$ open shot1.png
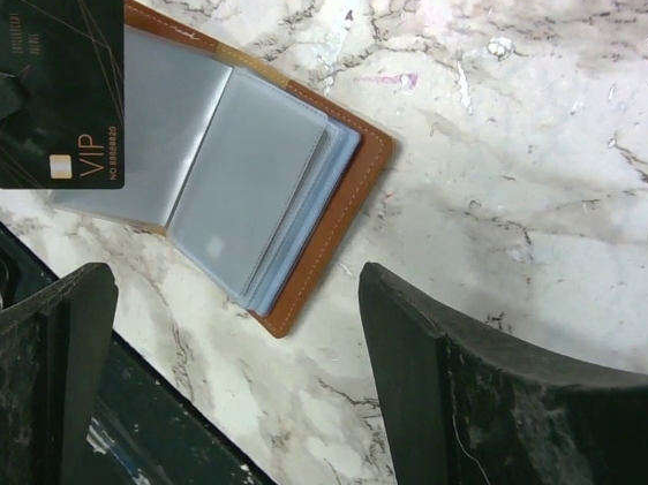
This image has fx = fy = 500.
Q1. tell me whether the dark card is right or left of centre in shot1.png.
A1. Left.

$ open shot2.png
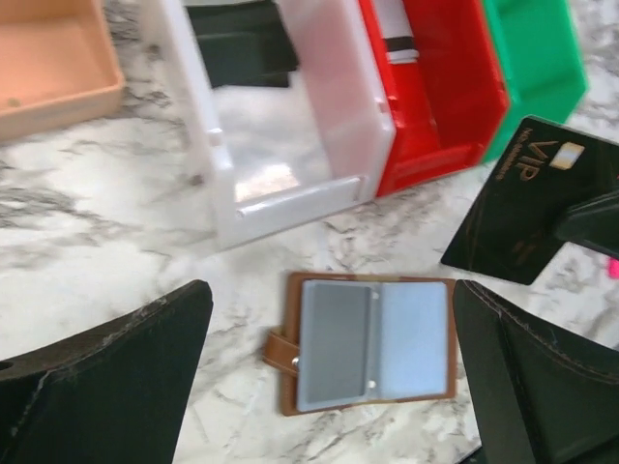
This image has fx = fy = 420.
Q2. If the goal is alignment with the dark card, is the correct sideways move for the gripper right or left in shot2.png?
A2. Right.

